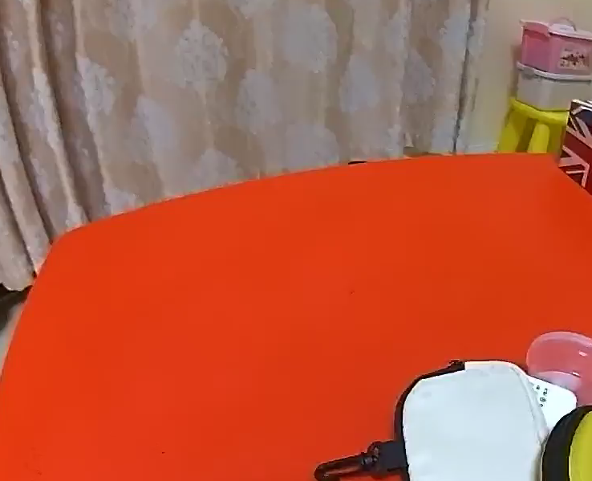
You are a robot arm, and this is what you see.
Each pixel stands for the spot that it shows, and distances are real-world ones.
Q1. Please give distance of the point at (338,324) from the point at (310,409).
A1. 8.0 cm

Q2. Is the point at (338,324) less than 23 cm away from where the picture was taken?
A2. no

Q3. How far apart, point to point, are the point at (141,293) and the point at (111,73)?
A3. 80.7 cm

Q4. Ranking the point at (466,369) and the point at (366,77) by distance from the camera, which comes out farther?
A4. the point at (366,77)

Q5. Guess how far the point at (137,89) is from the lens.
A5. 110.5 cm

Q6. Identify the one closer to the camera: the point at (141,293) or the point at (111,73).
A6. the point at (141,293)

